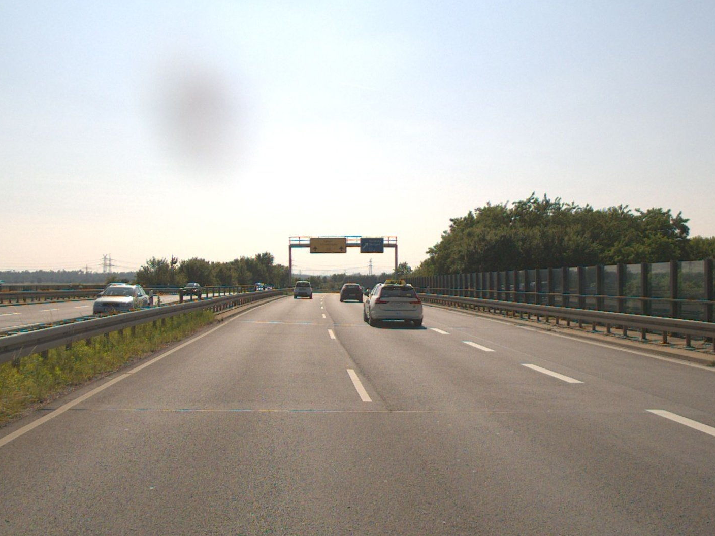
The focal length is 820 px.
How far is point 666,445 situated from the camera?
26.4 feet

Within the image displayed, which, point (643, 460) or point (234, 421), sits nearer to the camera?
point (643, 460)

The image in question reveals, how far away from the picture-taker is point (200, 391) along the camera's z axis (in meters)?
11.2

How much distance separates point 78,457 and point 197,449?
1037 mm

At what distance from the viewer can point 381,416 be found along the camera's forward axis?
9426 mm

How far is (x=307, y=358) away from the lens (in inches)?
656

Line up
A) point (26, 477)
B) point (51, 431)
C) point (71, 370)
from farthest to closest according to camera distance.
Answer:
point (71, 370), point (51, 431), point (26, 477)

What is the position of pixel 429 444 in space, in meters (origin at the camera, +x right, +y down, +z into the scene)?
(0.69, 1.60, 7.76)

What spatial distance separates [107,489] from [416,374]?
27.6 ft

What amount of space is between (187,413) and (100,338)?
25.8ft

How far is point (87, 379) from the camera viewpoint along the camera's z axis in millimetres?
12190

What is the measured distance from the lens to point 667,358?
18036mm

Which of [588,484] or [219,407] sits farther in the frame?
[219,407]

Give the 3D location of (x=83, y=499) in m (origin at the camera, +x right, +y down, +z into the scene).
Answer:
(-1.93, 1.55, 5.71)

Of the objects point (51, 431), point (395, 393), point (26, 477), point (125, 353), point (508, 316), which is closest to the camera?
point (26, 477)

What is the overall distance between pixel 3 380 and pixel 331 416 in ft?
13.8

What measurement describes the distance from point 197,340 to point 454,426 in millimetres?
13247

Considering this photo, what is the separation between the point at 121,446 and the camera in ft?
24.6

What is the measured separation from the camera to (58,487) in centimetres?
609

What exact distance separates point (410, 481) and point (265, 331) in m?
18.8

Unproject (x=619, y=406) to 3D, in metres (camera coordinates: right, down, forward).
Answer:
(3.36, 1.69, 10.54)

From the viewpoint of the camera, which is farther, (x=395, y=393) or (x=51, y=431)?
(x=395, y=393)

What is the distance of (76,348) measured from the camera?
43.7ft
